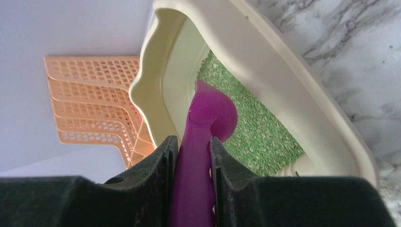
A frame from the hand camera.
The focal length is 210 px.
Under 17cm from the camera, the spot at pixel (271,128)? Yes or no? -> no
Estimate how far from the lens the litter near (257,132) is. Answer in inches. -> 14.1in
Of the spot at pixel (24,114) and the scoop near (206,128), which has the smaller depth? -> the scoop near (206,128)
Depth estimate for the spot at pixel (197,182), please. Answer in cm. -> 10.8cm
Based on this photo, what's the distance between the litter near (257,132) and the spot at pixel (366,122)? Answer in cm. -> 15.5cm
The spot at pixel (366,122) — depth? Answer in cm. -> 24.0cm
